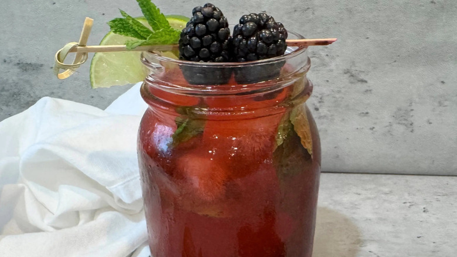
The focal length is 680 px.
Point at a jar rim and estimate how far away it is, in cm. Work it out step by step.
Pixel: (228, 64)
Opposite edges: (143, 63), (305, 51)
Apparent size = √((305 - 143)² + (63 - 51)²) = 162 px
Real size ≈ 6.8 cm
Depth = focal length · real size / apparent size = 680 · 6.8 / 162 = 28.5 cm
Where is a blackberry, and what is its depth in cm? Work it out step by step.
Pixel: (205, 45)
Opposite edges: (204, 84), (208, 3)
Apparent size = √((208 - 204)² + (84 - 3)²) = 81 px
Real size ≈ 3.3 cm
Depth = focal length · real size / apparent size = 680 · 3.3 / 81 = 27.7 cm
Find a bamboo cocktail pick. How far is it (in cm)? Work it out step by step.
Pixel: (122, 48)
Opposite edges: (56, 53), (335, 39)
Apparent size = √((335 - 56)² + (53 - 39)²) = 279 px
Real size ≈ 11.8 cm
Depth = focal length · real size / apparent size = 680 · 11.8 / 279 = 28.8 cm
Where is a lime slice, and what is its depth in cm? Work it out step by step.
Pixel: (124, 60)
Opposite edges: (90, 82), (187, 17)
Apparent size = √((187 - 90)² + (82 - 17)²) = 117 px
Real size ≈ 5.8 cm
Depth = focal length · real size / apparent size = 680 · 5.8 / 117 = 33.7 cm
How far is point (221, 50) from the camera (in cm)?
27.9
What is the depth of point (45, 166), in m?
0.382
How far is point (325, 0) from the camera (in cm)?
40.7
